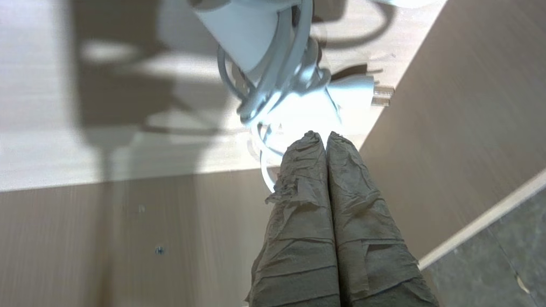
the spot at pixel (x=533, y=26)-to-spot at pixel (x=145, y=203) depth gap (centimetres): 12
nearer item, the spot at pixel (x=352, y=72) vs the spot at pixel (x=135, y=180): spot at pixel (x=352, y=72)
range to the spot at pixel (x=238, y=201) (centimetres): 29
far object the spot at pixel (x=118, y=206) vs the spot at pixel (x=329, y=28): spot at pixel (x=118, y=206)
